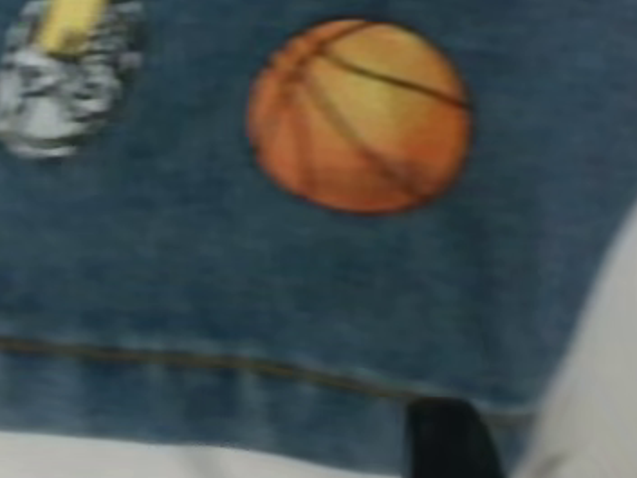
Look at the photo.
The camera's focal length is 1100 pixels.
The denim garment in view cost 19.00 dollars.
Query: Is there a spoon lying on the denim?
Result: No, there is no spoon on the denim.
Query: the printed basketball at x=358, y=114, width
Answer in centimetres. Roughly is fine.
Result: 3 centimetres
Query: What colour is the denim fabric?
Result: Blue
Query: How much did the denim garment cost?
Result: The denim garment cost 19.00 dollars.
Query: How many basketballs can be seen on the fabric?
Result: One basketball
